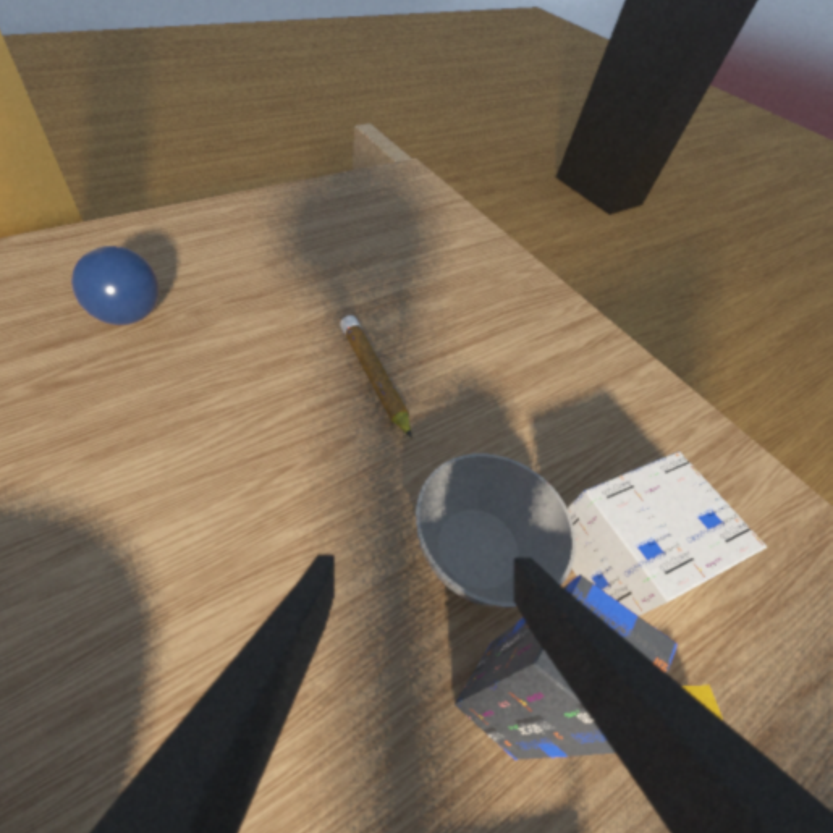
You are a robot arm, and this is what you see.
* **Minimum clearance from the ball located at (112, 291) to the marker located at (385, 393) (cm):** 16.2
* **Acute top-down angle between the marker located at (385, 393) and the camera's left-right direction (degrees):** 64
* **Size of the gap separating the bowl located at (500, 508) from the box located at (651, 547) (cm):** 0.5
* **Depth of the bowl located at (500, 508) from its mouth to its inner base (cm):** 4.2
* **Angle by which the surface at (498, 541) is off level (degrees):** 0
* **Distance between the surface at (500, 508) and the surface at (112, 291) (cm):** 34.8
